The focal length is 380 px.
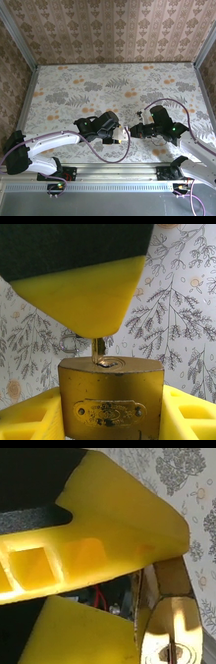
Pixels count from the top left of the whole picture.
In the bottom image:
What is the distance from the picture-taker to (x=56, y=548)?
0.096m

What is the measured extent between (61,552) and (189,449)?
0.843ft

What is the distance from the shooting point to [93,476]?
0.343ft

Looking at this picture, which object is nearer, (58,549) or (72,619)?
(58,549)

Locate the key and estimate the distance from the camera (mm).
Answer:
(171, 654), 103 mm

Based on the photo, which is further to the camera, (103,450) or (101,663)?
(103,450)

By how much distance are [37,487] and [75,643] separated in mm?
68

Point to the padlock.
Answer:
[173,578]

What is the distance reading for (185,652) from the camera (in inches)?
4.09

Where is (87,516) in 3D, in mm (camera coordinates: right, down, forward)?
(-4, -9, 92)

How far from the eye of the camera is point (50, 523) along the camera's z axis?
0.092 meters

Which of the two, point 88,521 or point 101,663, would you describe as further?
point 101,663

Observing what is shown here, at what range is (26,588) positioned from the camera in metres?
0.100

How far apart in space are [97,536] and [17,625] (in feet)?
0.246

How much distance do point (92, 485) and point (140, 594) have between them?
3.4 centimetres

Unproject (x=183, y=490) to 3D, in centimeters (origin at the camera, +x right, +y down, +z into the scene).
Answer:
(6.7, -5.7, 33.0)

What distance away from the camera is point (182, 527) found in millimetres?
106

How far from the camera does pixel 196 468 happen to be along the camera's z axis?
0.314m

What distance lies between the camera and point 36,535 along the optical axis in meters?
0.093
